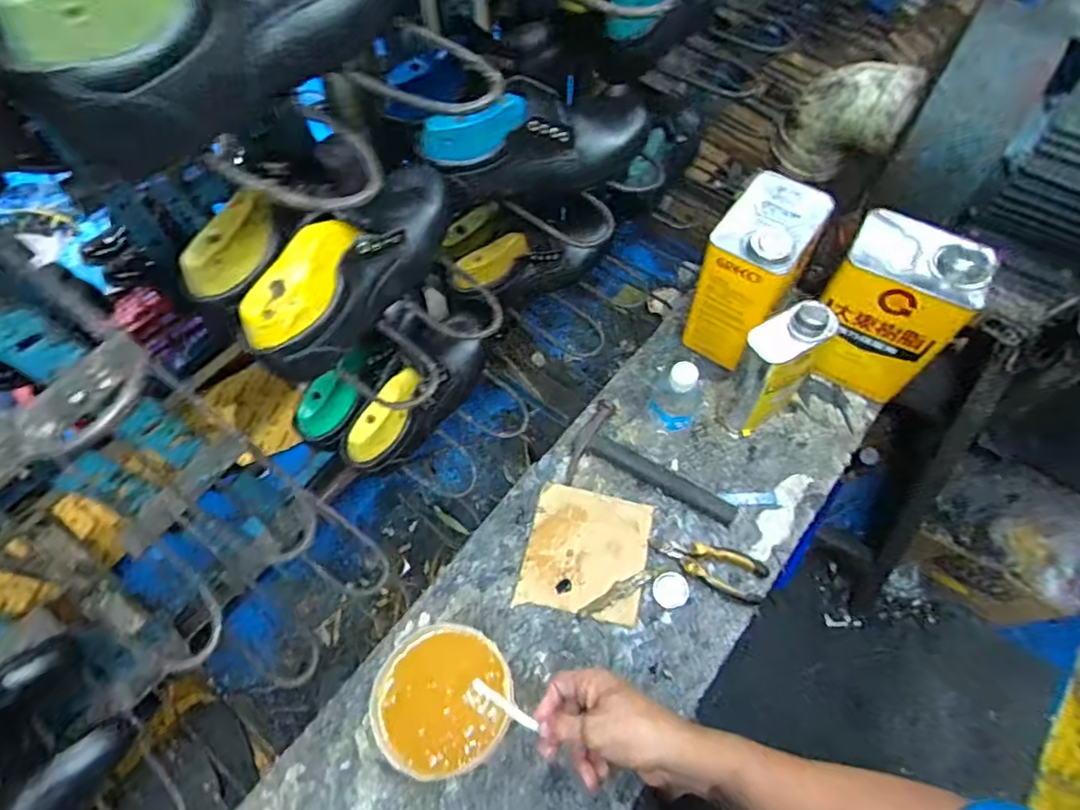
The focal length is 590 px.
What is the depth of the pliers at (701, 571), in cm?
76.2
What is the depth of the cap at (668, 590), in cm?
75.4
